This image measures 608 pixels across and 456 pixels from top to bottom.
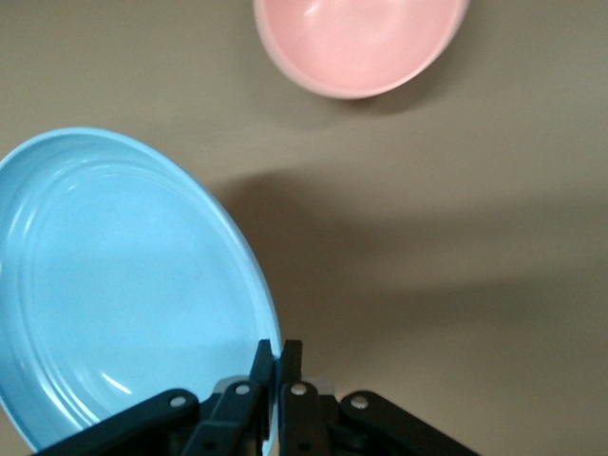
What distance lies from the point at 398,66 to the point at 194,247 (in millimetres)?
195

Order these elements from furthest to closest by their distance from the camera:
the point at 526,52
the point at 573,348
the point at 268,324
the point at 573,348, the point at 526,52, the point at 268,324

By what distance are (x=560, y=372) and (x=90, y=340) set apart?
0.345 metres

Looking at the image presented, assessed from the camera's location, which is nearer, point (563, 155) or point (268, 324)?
point (268, 324)

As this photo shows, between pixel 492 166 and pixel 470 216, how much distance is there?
0.137 feet

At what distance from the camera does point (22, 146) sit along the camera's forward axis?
153mm

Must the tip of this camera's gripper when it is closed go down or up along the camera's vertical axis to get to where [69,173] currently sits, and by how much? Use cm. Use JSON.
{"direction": "up", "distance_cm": 8.5}

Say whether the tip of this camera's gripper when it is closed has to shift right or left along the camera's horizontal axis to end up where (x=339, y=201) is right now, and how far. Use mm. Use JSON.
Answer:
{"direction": "right", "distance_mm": 39}

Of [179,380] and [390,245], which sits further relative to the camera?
[390,245]

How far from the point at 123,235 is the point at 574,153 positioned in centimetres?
31.3

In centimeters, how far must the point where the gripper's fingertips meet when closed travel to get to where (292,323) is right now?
17.2

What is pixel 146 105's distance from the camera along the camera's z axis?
12.98 inches

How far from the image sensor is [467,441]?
1.053ft

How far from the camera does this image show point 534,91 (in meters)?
0.275

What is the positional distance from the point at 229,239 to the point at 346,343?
215 mm

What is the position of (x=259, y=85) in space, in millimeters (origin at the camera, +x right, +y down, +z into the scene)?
(-39, -121, 308)

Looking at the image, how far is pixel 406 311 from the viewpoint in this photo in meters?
0.315

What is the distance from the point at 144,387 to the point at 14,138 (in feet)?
1.046

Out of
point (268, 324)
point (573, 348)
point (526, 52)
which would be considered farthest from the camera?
point (573, 348)

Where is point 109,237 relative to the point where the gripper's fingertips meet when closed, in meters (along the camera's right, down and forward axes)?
(-0.082, -0.056, 0.009)

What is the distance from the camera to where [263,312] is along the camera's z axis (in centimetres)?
15.1

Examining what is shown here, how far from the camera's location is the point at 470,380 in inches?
12.31

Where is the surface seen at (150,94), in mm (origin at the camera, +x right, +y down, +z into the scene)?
(-140, -121, 328)

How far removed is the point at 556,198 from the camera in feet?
0.926

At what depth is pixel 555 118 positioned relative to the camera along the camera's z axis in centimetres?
27.5

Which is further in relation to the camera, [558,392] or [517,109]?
[558,392]

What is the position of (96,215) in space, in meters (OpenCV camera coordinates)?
(-0.098, -0.007, 0.171)
